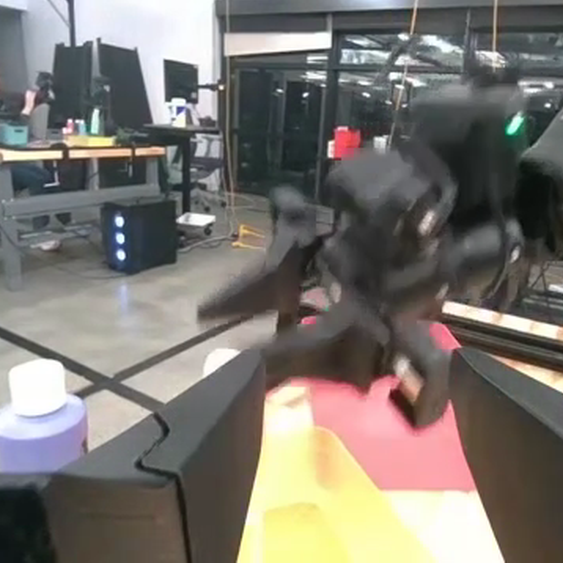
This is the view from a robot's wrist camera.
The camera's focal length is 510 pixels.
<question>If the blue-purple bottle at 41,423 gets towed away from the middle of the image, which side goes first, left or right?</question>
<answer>left</answer>
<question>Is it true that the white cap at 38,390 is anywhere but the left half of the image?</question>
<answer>no</answer>
